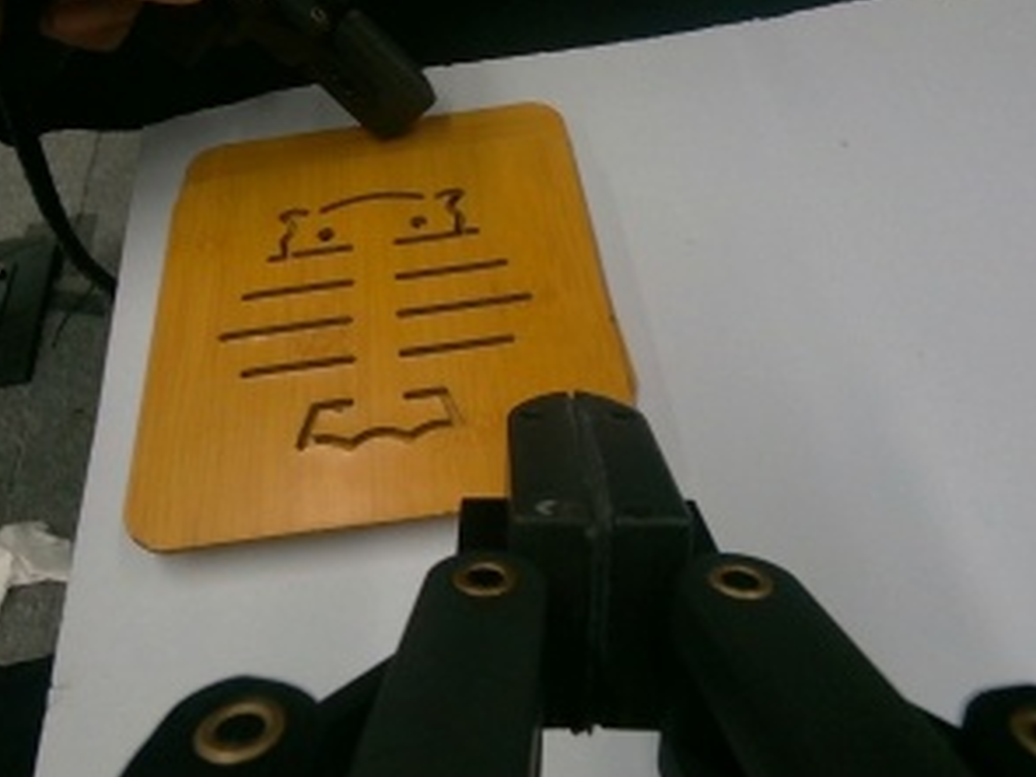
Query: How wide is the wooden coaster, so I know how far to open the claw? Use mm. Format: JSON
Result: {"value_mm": 140}
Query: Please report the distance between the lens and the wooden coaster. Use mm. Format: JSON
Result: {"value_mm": 240}
